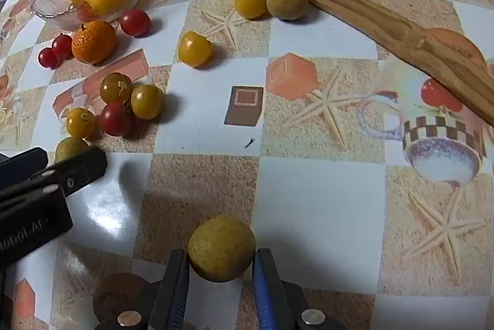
Input: If a divider were set up midway between the yellow-green round fruit at (x=222, y=243) and the orange at (x=93, y=40), which compartment would the yellow-green round fruit at (x=222, y=243) end up in, from the camera's view: left or right?
Output: right
Input: Using a camera frame where z increases straight out from the lens, is the z value of the yellow-green round fruit at (x=222, y=243) smaller than that of the orange at (x=93, y=40)?
Output: yes
Input: A tray lid slides in from the camera's right side. Which is hidden last: the yellow-green round fruit at (x=222, y=243) or the orange at (x=93, y=40)?
Output: the orange
